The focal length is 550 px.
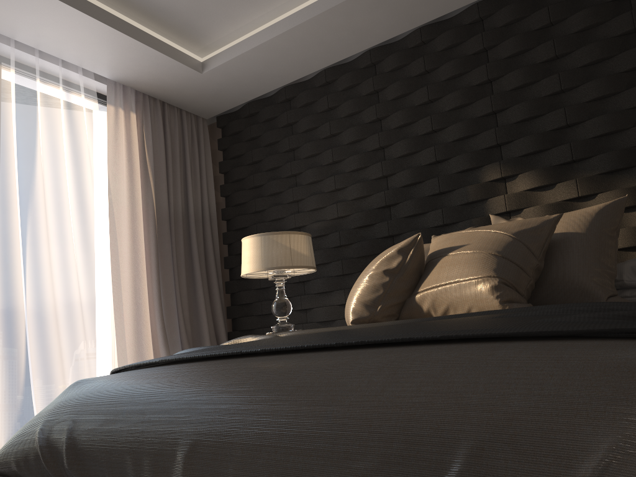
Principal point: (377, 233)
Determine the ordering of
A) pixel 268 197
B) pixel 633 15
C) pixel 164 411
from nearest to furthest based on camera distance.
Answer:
pixel 164 411
pixel 633 15
pixel 268 197

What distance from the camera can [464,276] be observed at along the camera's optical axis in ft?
6.74

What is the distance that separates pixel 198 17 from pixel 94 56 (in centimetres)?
71

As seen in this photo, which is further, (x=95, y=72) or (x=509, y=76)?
(x=95, y=72)

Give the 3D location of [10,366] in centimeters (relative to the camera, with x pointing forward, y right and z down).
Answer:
(296, -199, 72)

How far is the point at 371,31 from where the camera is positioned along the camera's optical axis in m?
3.52

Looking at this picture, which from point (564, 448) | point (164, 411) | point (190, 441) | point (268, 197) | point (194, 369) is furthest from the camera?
point (268, 197)

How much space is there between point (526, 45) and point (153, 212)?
2720 millimetres

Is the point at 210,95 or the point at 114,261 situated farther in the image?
the point at 210,95

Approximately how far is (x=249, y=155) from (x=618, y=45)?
2.74m

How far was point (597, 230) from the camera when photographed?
2242 millimetres

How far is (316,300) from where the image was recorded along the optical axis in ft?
12.6

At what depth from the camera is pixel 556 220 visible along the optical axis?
86.3 inches

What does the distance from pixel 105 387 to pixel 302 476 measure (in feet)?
2.82

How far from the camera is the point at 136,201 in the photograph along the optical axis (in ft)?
12.5

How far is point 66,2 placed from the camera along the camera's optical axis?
295 cm

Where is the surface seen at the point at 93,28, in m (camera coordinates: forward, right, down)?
(3.19, -1.66, -1.19)

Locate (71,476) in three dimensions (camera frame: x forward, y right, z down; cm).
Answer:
(138, -77, 61)

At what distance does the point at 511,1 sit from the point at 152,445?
2996mm

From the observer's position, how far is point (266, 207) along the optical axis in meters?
4.20

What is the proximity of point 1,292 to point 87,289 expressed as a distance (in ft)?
1.72

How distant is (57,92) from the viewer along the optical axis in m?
3.44

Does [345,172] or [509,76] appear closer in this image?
[509,76]
